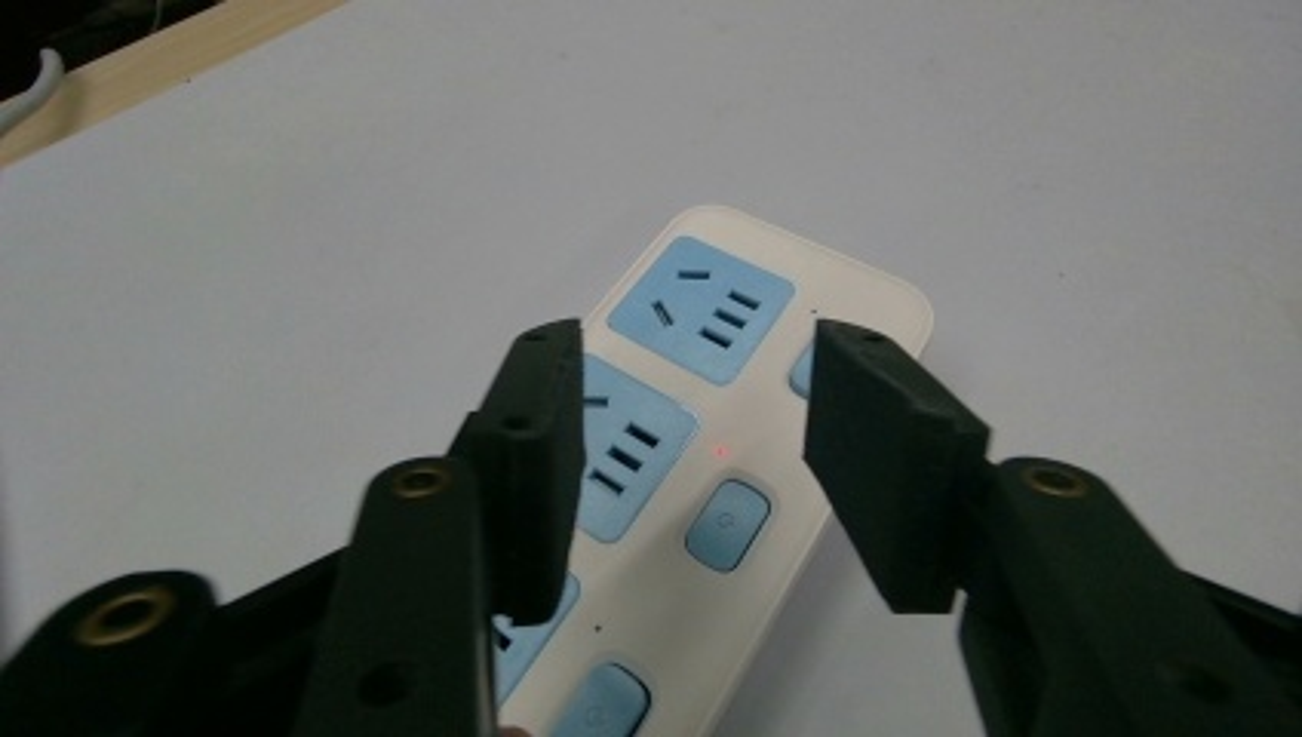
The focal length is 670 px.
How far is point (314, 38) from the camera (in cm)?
28.8
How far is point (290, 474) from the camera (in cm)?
17.9
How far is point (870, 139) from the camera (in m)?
0.224
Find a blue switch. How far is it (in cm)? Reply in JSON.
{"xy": [726, 529], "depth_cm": 13.0}
